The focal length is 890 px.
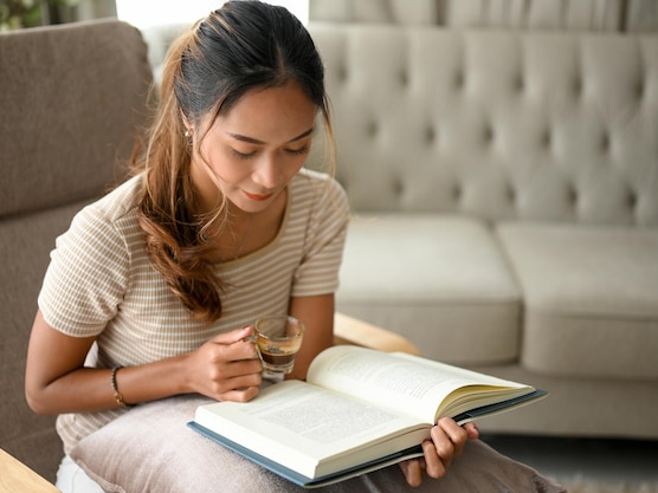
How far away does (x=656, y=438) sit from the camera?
238 cm

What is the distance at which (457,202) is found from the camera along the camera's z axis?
9.36ft

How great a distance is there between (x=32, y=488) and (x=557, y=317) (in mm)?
1500

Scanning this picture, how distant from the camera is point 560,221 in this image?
2.83m

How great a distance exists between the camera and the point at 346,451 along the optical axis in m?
1.04

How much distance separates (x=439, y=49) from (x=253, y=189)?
5.57 feet

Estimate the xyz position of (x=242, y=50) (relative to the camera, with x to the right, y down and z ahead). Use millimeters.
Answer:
(-116, -263, 1190)

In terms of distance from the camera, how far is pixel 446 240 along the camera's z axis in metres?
2.57

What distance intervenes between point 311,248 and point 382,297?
2.48 ft

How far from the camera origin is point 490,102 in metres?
2.77

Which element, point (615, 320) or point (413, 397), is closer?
point (413, 397)

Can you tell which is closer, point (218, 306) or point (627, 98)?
point (218, 306)

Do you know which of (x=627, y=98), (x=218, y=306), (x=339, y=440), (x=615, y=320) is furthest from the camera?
(x=627, y=98)

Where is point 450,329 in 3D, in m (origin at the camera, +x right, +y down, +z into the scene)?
(0.31, 0.21, 2.26)

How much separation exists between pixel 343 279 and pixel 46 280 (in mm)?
1129

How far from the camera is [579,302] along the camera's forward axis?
88.0 inches

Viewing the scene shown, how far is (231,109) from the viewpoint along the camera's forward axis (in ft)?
3.93

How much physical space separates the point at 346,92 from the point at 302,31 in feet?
5.01

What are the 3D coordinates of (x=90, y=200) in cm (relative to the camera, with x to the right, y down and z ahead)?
(-46, -9, 171)

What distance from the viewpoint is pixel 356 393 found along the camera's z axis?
126 centimetres

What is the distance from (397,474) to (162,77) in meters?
0.67

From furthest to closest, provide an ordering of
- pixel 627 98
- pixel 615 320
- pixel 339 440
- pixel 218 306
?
pixel 627 98 → pixel 615 320 → pixel 218 306 → pixel 339 440
